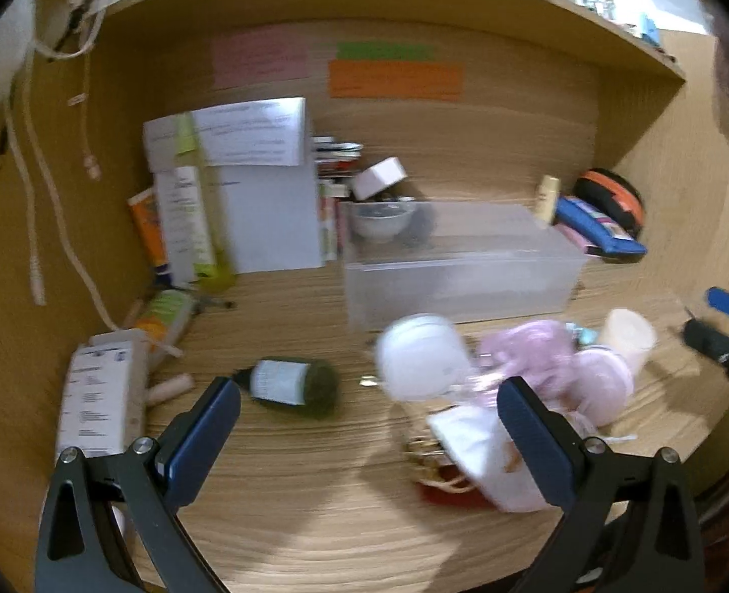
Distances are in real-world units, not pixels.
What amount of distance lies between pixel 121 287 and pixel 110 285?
2.2 cm

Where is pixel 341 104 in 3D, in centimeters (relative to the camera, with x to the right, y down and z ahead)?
(-3.4, -27.9, 38.9)

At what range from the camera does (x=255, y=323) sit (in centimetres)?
30.7

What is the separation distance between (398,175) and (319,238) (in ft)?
0.45

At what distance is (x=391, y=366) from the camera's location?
201 mm

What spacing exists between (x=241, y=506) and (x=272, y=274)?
0.28 meters

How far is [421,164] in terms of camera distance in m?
0.46

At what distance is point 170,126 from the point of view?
251mm

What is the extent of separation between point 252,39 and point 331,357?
44.0 centimetres

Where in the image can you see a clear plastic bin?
(463, 263)

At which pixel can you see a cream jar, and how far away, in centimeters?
[626,336], 17.7 centimeters

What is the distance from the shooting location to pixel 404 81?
377 millimetres

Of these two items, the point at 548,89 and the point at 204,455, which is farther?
the point at 548,89

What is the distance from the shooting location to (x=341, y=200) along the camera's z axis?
374mm

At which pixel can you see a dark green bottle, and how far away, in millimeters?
[289,381], 187 millimeters

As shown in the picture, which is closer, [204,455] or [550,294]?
[204,455]

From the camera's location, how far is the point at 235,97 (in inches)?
13.98

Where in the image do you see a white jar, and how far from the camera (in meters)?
(420, 356), 0.198 meters

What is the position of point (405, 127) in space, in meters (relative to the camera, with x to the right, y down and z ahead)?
(0.061, -0.256, 0.421)

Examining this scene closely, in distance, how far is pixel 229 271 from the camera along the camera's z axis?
0.36 m

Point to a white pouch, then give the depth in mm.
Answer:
[475, 452], 152 mm

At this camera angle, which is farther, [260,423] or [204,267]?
[204,267]

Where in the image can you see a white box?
(102, 394)
